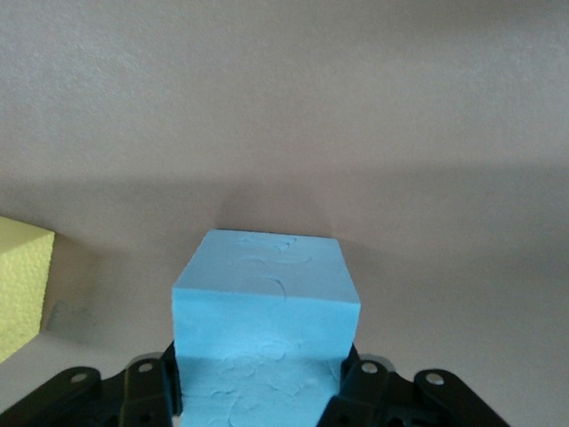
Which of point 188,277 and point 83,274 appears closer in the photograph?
point 188,277

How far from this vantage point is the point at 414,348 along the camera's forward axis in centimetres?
17.9

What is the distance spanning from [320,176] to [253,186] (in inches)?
1.22

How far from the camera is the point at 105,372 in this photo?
18.7cm

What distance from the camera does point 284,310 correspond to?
0.113 meters

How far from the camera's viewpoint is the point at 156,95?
150 mm

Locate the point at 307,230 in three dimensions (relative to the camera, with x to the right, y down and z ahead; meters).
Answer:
(0.009, 0.006, 0.165)

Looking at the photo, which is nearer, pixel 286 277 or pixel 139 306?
pixel 286 277

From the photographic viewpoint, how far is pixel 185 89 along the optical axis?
0.490ft

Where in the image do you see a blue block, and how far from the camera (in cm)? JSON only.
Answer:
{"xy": [264, 306], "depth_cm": 11.2}

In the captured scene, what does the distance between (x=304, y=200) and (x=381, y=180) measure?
1.45 inches

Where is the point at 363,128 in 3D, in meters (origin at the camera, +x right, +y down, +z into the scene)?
(0.034, -0.039, 0.153)

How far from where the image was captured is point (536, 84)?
5.80 inches

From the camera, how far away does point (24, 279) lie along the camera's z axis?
0.511 feet

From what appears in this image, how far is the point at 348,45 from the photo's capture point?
144 millimetres

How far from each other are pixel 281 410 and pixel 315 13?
15.6 centimetres

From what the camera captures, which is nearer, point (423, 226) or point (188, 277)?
point (188, 277)

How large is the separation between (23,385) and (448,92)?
10.42 inches
